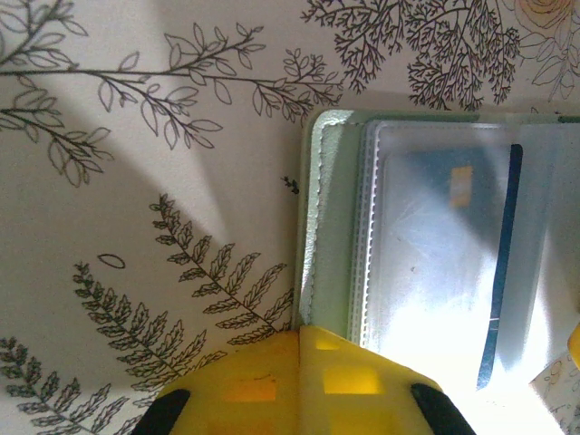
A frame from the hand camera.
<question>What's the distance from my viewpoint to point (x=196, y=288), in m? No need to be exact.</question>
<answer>0.08 m</answer>
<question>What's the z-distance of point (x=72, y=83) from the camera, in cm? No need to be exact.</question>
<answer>6 cm</answer>
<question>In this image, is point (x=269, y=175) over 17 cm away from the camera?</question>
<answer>No</answer>
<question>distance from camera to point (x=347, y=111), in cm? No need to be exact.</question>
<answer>9 cm</answer>
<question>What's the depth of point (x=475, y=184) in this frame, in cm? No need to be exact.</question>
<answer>10 cm</answer>
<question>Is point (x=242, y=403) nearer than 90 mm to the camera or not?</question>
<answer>Yes</answer>
